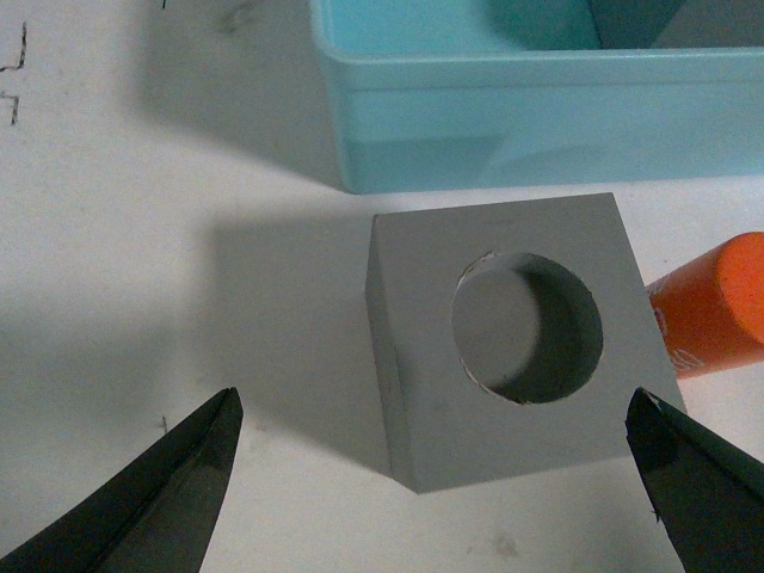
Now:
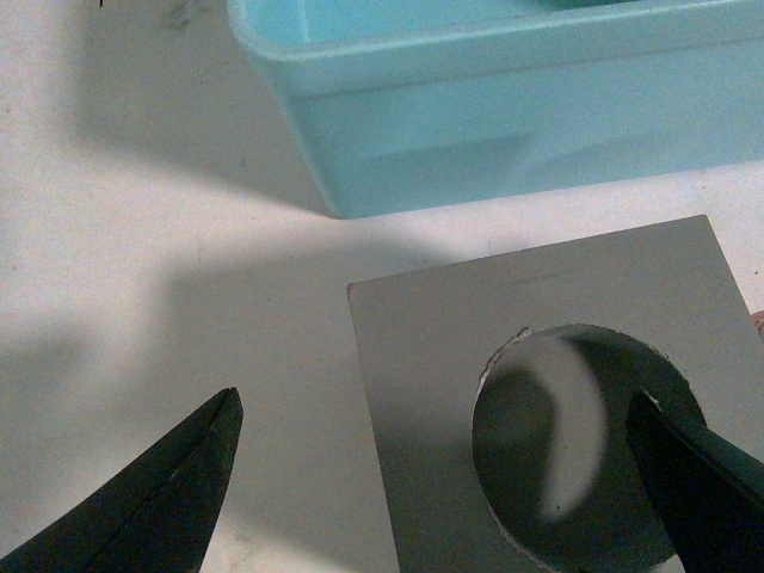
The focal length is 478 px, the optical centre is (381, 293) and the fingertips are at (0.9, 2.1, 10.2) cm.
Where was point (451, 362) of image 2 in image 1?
[440, 268]
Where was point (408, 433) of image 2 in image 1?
[410, 309]
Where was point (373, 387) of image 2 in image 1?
[387, 279]
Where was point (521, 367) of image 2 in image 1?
[484, 284]
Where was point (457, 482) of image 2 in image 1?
[441, 342]
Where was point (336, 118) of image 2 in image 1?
[370, 109]
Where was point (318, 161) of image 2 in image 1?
[347, 142]
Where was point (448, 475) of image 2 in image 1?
[435, 337]
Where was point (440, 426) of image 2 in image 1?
[431, 306]
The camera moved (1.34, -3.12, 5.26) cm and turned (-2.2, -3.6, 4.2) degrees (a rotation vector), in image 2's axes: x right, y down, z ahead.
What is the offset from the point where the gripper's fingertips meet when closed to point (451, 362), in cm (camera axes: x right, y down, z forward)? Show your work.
Same point in image 1: (440, 268)
Lens distortion: small
Corrected for the turn = (440, 268) rotated by (2.2, 3.6, -4.2) degrees = (468, 244)
Parallax in y = 244 - 362 = -118 px
Pixels from centre = 244 - 293 = -49 px
Depth = (focal length * move down - pixels from centre * move ahead) / parallax = (478 * (-3.12) - (-49) * 5.26) / (-118) = (-1491.36 - (-257.74)) / (-118) = -1233.62 / (-118) = 10.5 cm
Right of the camera = (x - centre x) * depth / focal length = (451 - 381) * 10.5 / 478 = 1.5 cm
Down from the camera = (y - centre y) * depth / focal length = (362 - 293) * 10.5 / 478 = 1.5 cm
From the fingertips = (right, down, depth) - fingertips = (1.5, 1.5, 10.5) - (0.9, 2.1, 10.2) = (0.6, -0.6, 0.3) cm
Would the fingertips close on that exact spot? maybe
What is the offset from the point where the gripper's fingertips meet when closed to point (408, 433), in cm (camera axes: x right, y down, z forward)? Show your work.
Same point in image 1: (410, 309)
Lens distortion: small
Corrected for the turn = (410, 309) rotated by (2.2, 3.6, -4.2) degrees = (441, 287)
Parallax in y = 287 - 433 = -146 px
Pixels from centre = 287 - 293 = -6 px
Depth = (focal length * move down - pixels from centre * move ahead) / parallax = (478 * (-3.12) - (-6) * 5.26) / (-146) = (-1491.36 - (-31.56)) / (-146) = -1459.8 / (-146) = 10.0 cm
Right of the camera = (x - centre x) * depth / focal length = (408 - 381) * 10.0 / 478 = 0.6 cm
Down from the camera = (y - centre y) * depth / focal length = (433 - 293) * 10.0 / 478 = 2.9 cm
From the fingertips = (right, down, depth) - fingertips = (0.6, 2.9, 10.0) - (0.9, 2.1, 10.2) = (-0.3, 0.8, -0.2) cm
Would the fingertips close on that exact spot? yes
